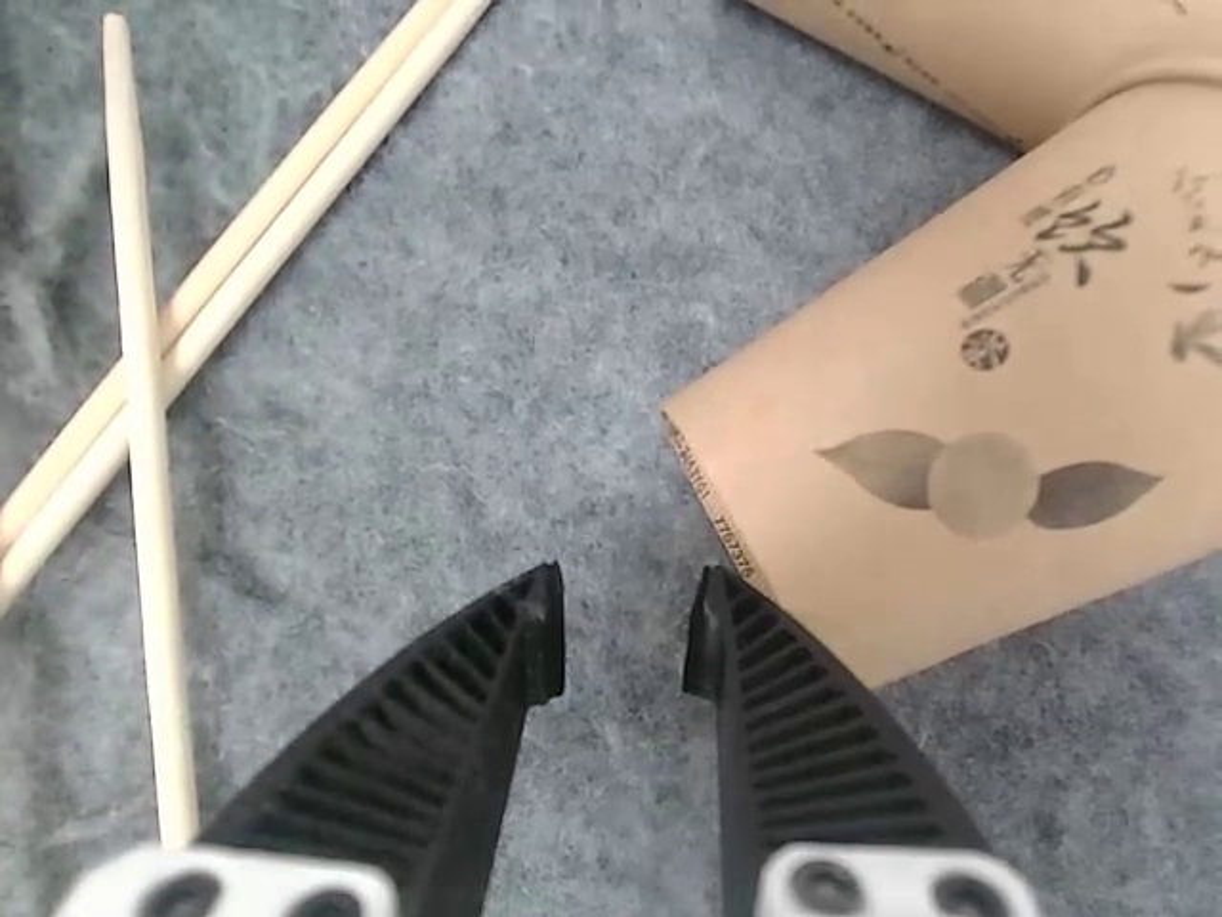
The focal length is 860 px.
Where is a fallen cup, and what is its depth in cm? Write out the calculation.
Location: (955, 497)
Endpoints: (914, 235), (1148, 575)
Size in the image = √((1148 - 914)² + (575 - 235)²) = 413 px
Physical size ≈ 5.6 cm
Distance from the camera = focal length · physical size / size in the image = 860 · 5.6 / 413 = 11.7 cm
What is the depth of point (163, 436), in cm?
15.2
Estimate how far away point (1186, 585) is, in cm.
16.6
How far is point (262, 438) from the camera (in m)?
0.16
